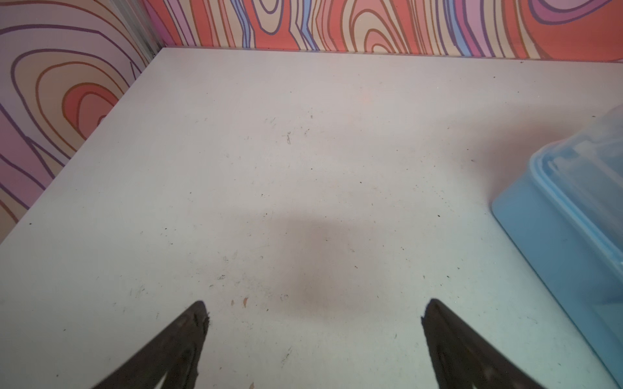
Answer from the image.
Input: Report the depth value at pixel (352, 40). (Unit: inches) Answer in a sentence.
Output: The z-distance from the camera to pixel (352, 40) is 16.8 inches.
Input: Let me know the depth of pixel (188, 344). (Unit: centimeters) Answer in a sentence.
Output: In camera coordinates, pixel (188, 344) has a depth of 8.1 centimeters.
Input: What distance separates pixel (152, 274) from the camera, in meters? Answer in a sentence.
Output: The z-distance from the camera to pixel (152, 274) is 0.229 meters.
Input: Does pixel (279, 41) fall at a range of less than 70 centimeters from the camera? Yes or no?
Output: yes
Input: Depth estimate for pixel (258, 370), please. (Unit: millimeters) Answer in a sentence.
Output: Seen from the camera, pixel (258, 370) lies at a depth of 184 millimeters.
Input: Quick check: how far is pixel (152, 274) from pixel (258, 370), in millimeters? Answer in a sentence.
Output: Measured in 3D, the distance from pixel (152, 274) to pixel (258, 370) is 143 millimeters.
